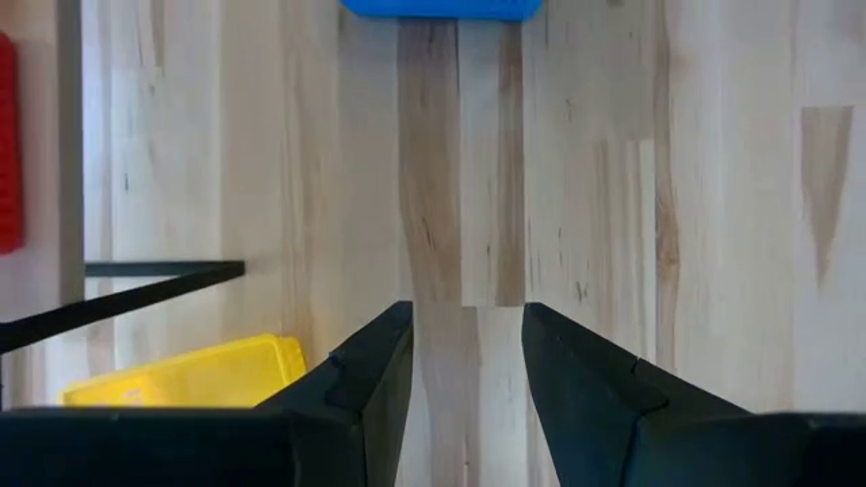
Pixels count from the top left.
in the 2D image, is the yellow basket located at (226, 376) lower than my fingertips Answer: Yes.
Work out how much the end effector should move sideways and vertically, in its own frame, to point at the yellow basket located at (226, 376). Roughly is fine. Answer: Move 17 cm to the left and 15 cm down.
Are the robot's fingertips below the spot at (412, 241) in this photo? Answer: Yes.
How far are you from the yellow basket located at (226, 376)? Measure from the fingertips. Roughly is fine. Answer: It measures 29 cm.
